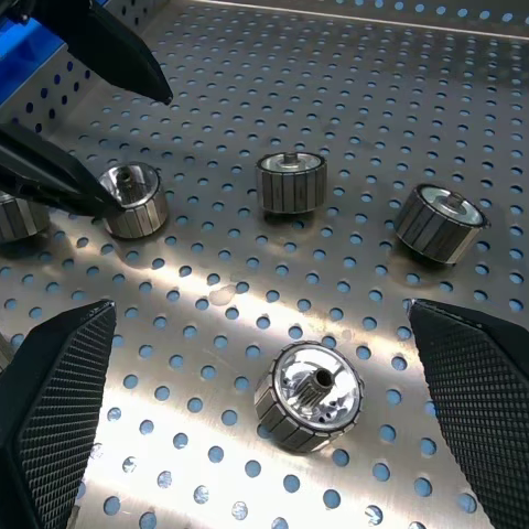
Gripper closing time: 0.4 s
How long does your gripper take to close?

The gripper takes 0.4 s to close.

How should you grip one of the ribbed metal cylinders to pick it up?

Gently, around its ribbed sides

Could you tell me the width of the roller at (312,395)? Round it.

4 centimetres

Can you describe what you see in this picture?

Several ribbed metal cylindrical parts sit on a perforated metal surface, with black gripper fingers reaching in from the edges.

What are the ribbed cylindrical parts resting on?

A perforated metal surface

